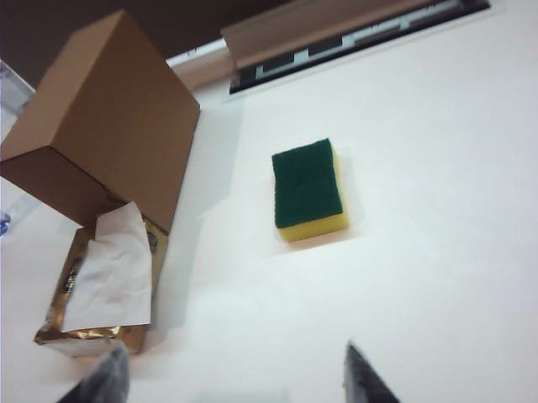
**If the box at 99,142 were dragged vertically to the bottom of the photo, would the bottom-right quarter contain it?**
No

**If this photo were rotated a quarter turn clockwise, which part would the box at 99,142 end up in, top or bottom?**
Top

